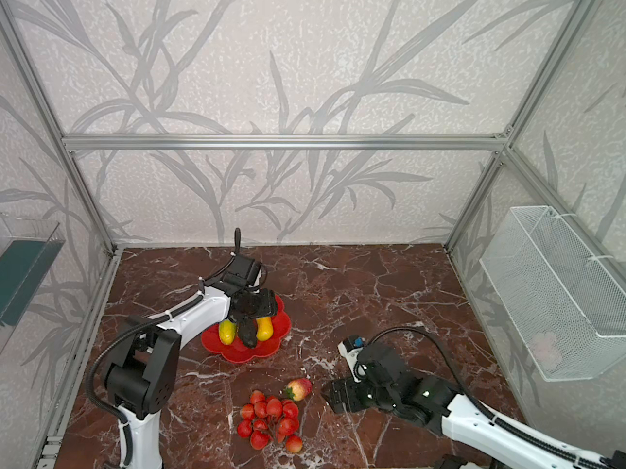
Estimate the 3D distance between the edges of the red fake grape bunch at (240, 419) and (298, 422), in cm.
14.2
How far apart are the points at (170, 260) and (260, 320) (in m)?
0.402
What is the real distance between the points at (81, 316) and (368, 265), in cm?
92.7
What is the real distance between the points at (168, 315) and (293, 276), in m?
0.649
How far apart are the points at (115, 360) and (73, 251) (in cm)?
67.4
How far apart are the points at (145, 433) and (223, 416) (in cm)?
32.3
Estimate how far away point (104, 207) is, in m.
1.146
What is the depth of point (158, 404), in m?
0.535
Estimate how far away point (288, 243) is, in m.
1.267
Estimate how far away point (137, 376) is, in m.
0.521
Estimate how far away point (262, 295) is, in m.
0.882
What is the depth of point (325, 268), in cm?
117.5
